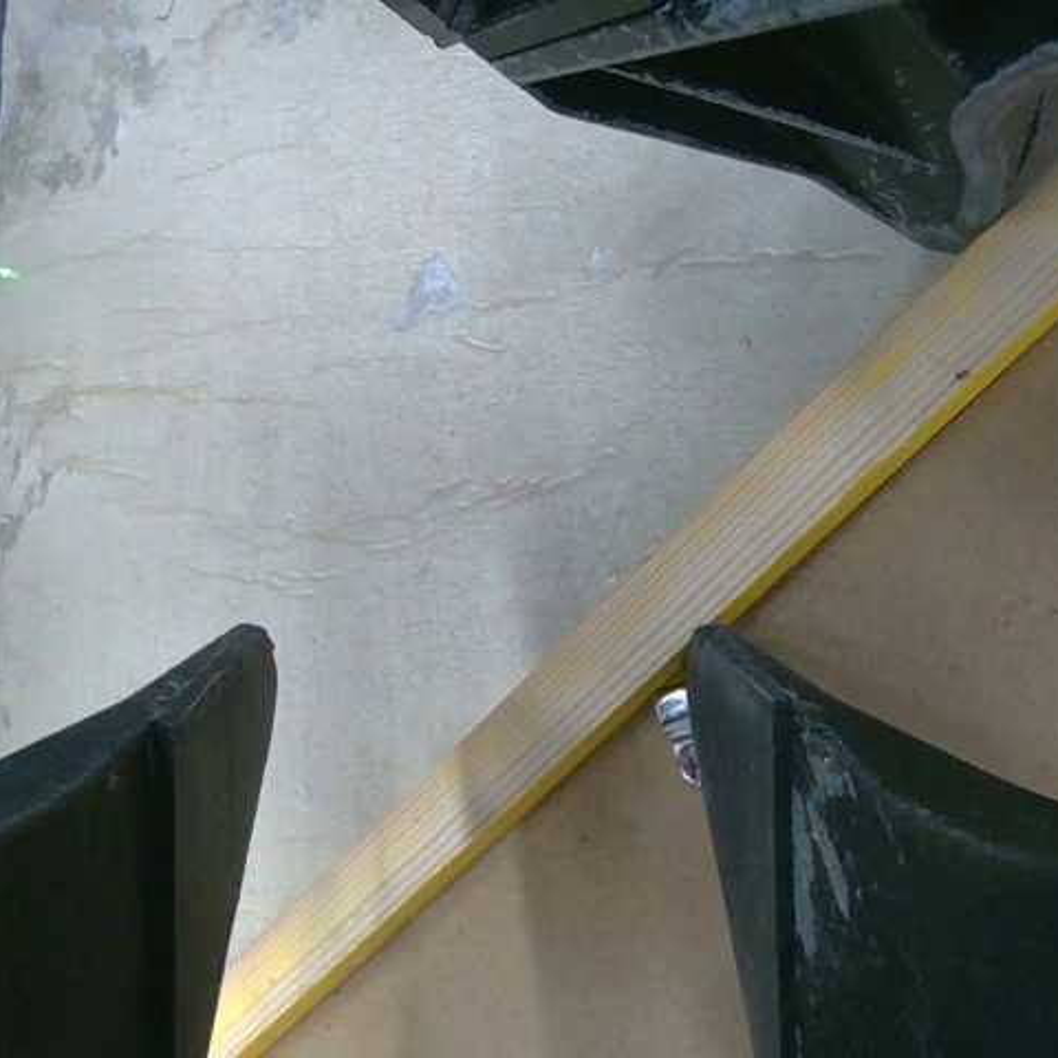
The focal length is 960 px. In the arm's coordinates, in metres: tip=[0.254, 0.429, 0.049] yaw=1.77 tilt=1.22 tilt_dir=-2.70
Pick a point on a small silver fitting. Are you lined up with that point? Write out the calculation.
Small silver fitting: pixel (668, 706)
Spot straight below the gripper: (555, 659)
Error right in the picture ≈ 0.021 m
Error up in the picture ≈ -0.009 m
Picture right, in the arm's axes = (cos(yaw), sin(yaw)) = (cos(1.77), sin(1.77)) = (-0.198, 0.980)
Picture up, in the arm's axes = (-sin(yaw), cos(yaw)) = (-0.980, -0.198)
Move = error right · picture right + error up · picture up = 0.021 · (-0.198, 0.980) + (-0.009) · (-0.980, -0.198) = (0.005, 0.022) m
Goal = tip + move = (0.254, 0.429) + (0.005, 0.022) = (0.259, 0.451) m
Length of the move = √(0.005² + 0.022²) = 0.023 m
Lined up (within 0.02 m)? 0.023 ≥ 0.02, so no
